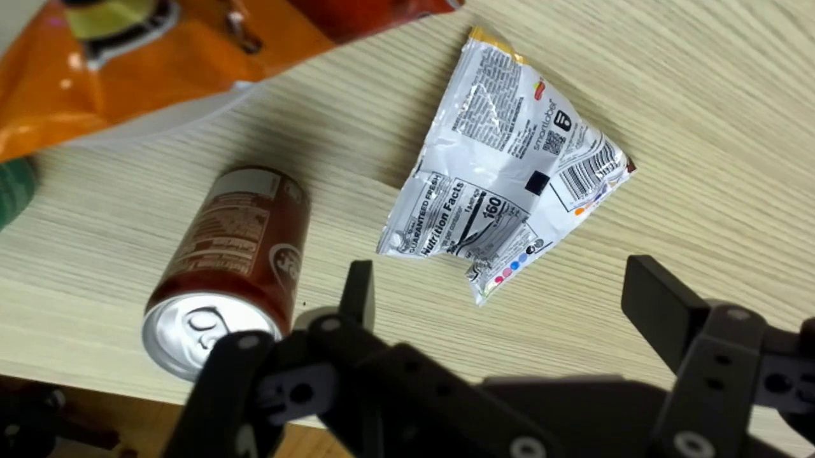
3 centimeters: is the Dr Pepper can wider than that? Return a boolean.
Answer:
True
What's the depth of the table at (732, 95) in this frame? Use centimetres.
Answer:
25.8 centimeters from the camera.
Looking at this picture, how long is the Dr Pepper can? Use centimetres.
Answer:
Approximately 11.2 centimeters.
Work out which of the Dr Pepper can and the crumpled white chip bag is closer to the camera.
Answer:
The Dr Pepper can, I think.
